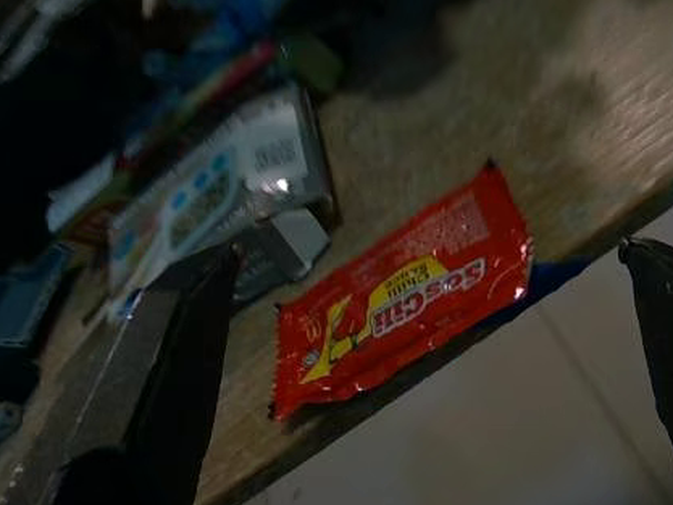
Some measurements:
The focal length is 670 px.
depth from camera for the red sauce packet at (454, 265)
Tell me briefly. Approximately 16.4 centimetres.
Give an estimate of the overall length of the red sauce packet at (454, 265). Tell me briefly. Approximately 7.7 centimetres.
